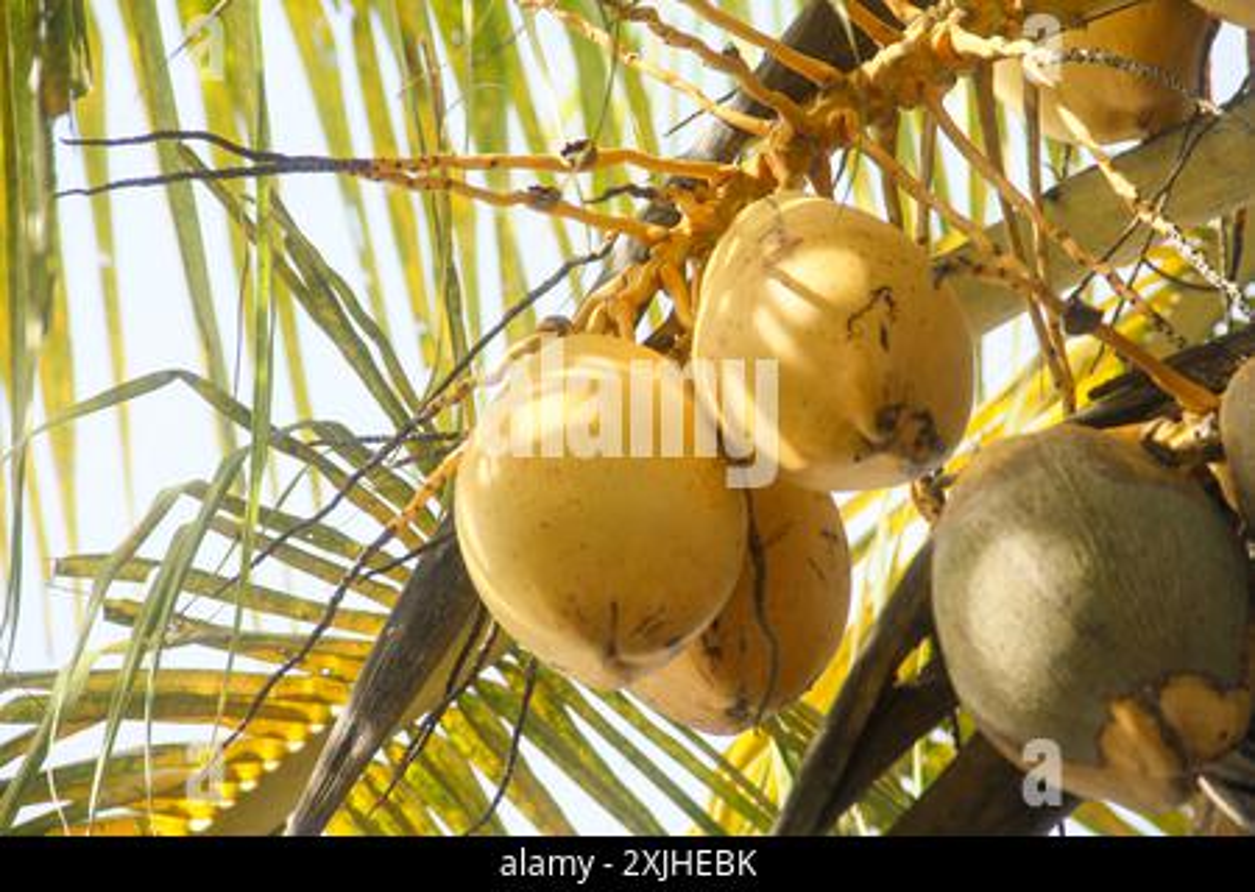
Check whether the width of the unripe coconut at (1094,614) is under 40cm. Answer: yes
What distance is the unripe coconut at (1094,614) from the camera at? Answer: approximately 190.4cm
